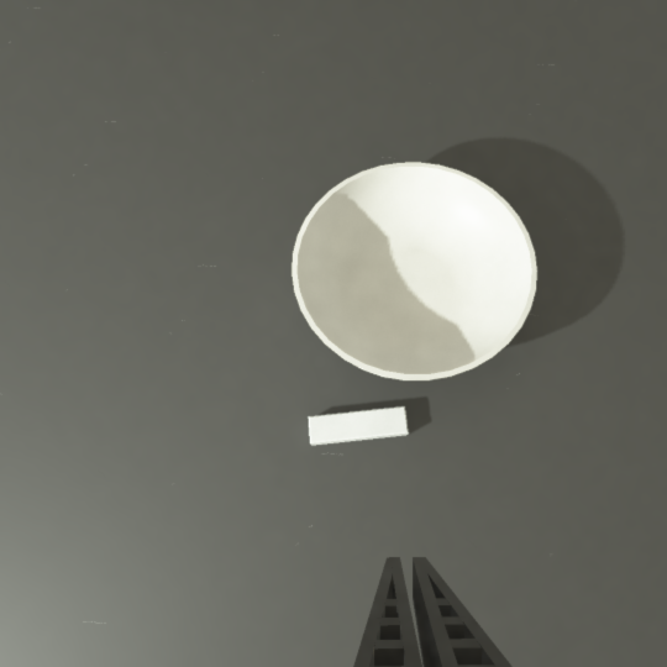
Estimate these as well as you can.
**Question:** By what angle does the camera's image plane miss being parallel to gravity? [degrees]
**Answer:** 69°.

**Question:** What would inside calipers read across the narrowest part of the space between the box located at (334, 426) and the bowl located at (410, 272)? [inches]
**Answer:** 0.8 in.

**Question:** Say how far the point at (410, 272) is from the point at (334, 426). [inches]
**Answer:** 4.4 in.

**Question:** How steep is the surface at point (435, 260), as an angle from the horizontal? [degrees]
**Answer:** 0°.

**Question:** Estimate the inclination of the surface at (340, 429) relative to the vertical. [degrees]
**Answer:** 90°.

